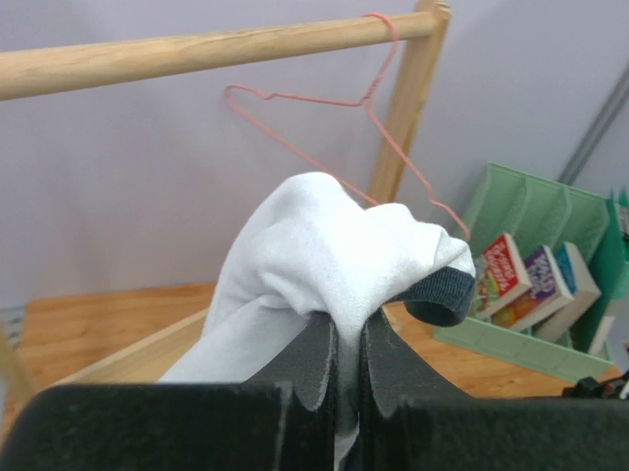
Distance from the surface at <492, 184> to the surface at <449, 204> (cm)? Leave out the unit.
10.6
Please tell me the depth of the surface at <492, 184> as seen from the camera. Report lengths in cm. Leave out the unit.
91.8
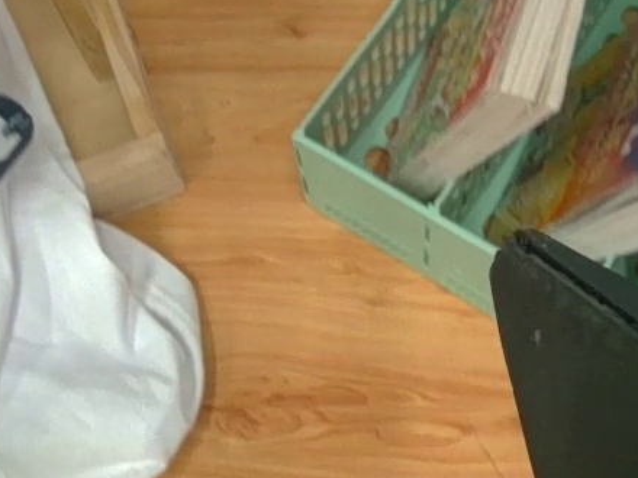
Distance from the surface at <593, 91> to the surface at <567, 151> (cm)? Leave out the unit.
3.7
Please tell me the depth of the surface at <338, 281> as seen from the camera. Report lengths in cm. Leave out the unit.
54.7
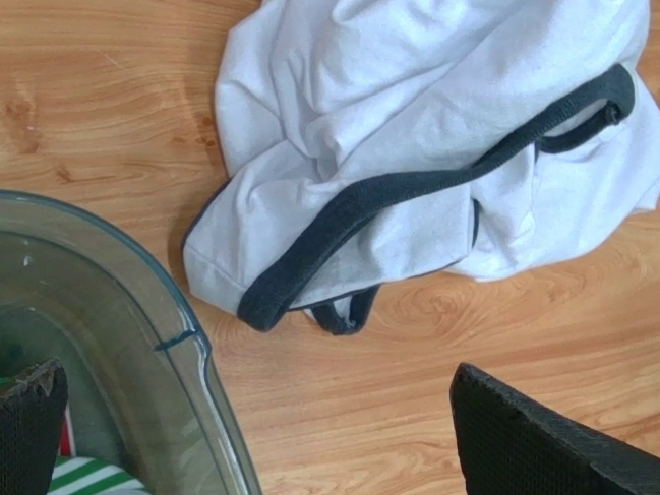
Distance from the surface at <390, 472> to the surface at <441, 118> (cm)? Leave out the unit.
19.9
Please tell me the depth of the surface at <441, 118> as seen from the camera. Report lengths in cm. Leave out the unit.
27.5
